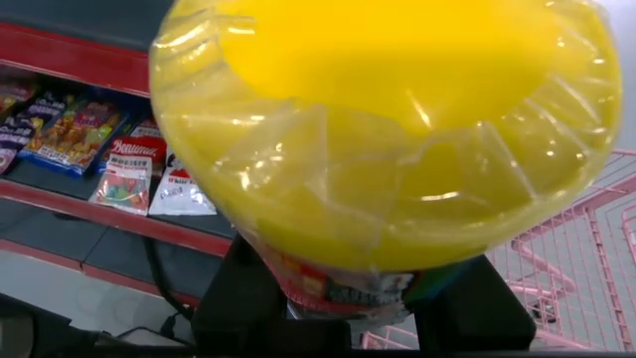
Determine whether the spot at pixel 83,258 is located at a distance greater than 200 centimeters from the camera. nope
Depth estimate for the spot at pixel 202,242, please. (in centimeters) Its depth is about 66.5 centimeters.
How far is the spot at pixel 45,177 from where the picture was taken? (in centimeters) About 70.1 centimeters.
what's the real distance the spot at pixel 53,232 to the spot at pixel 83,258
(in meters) Around 0.153 meters.
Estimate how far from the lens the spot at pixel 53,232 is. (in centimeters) About 106.5 centimeters.
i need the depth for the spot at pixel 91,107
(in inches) Maybe 30.4 inches.
